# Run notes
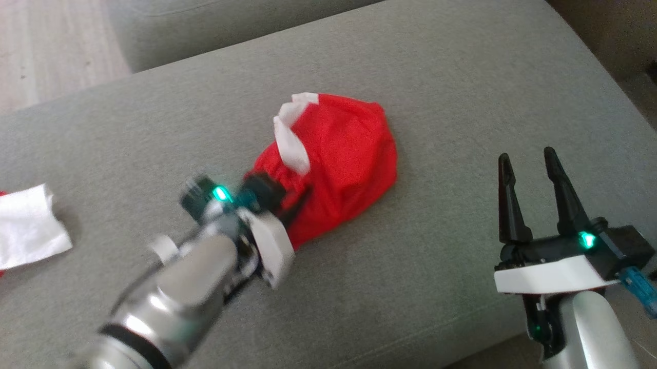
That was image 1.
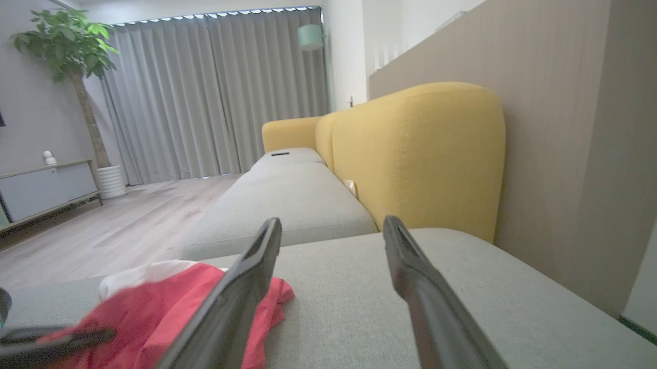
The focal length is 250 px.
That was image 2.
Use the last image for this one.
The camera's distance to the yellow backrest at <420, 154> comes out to 0.6 meters.
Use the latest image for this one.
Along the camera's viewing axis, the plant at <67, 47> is 2.4 meters out.
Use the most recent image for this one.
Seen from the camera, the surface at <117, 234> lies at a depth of 1.8 meters.
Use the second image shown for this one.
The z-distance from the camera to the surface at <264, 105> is 3.6 meters.
